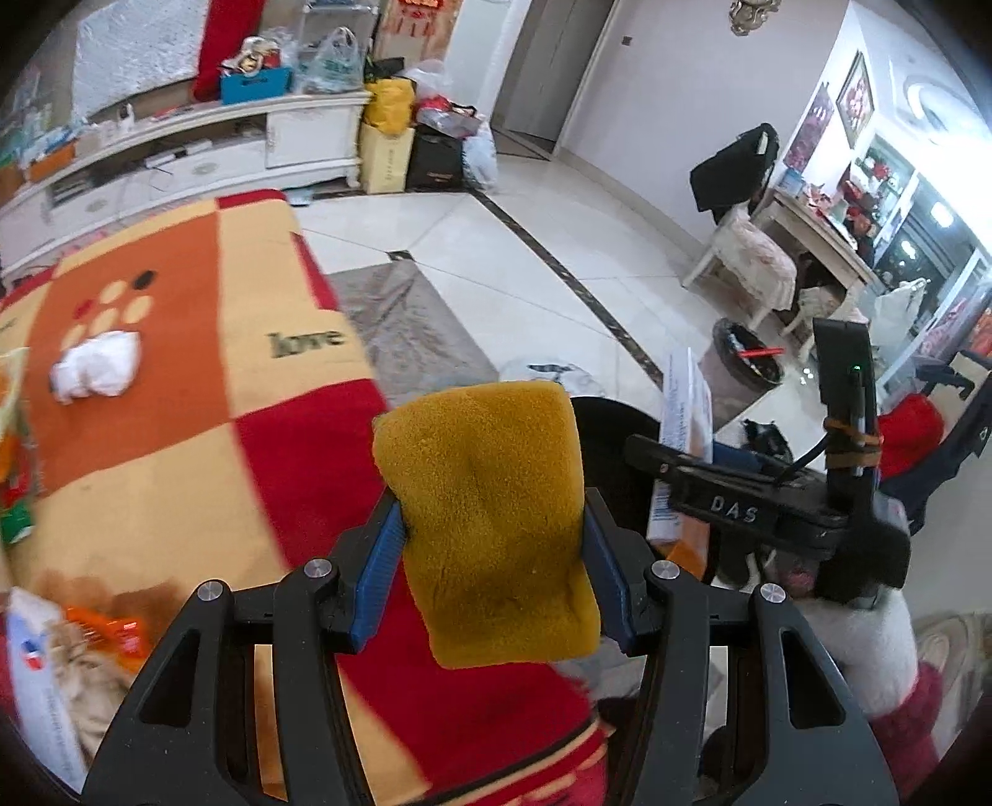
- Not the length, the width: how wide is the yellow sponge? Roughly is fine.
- Approximately 0.05 m.
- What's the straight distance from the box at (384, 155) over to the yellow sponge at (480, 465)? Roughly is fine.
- Approximately 1.73 m.
